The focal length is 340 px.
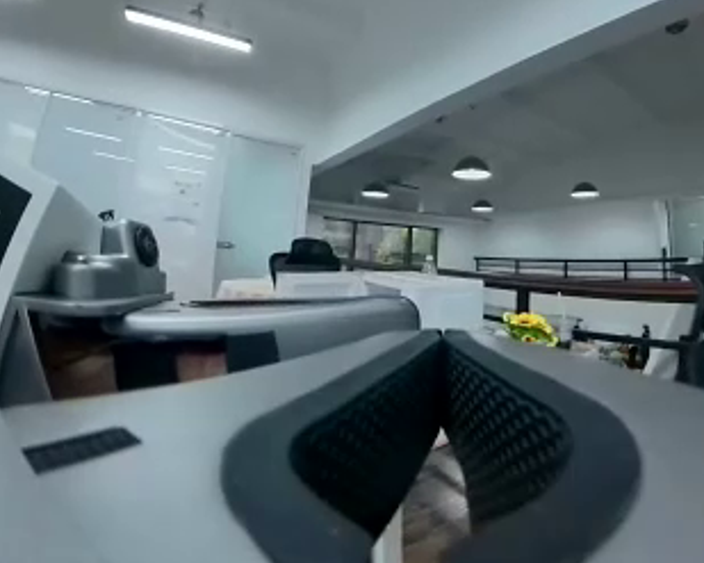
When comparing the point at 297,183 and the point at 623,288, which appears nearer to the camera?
the point at 623,288

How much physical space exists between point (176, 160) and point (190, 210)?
583 mm

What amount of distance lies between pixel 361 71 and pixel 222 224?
2.365 metres

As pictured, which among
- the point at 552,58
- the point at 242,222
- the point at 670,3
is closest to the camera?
the point at 670,3

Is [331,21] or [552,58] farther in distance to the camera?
[331,21]

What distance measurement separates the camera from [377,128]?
287.5 cm

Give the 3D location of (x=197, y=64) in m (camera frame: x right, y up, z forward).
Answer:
(-1.996, 2.381, 3.582)

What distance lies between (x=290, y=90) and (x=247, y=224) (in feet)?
5.801

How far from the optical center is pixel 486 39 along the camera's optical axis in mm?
1575

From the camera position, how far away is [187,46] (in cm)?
347.3

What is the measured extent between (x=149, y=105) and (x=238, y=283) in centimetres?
256.6

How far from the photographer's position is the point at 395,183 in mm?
6680

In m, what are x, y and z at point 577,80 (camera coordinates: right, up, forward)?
(2.828, 2.463, 3.226)

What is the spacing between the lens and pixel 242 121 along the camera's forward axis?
3.934m

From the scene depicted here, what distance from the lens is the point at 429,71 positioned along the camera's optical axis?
6.993 feet

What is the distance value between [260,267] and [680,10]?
4.479 m

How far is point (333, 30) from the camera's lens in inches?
126.35

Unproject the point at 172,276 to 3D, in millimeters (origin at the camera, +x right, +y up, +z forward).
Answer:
(-2009, -26, 3945)

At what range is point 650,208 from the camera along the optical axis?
4.535 metres

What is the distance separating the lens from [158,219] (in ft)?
12.468

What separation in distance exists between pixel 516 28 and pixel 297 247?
191.1 cm

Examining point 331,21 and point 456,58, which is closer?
point 456,58

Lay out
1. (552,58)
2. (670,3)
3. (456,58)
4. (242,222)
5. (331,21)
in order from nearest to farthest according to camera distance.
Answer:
(670,3) → (552,58) → (456,58) → (331,21) → (242,222)
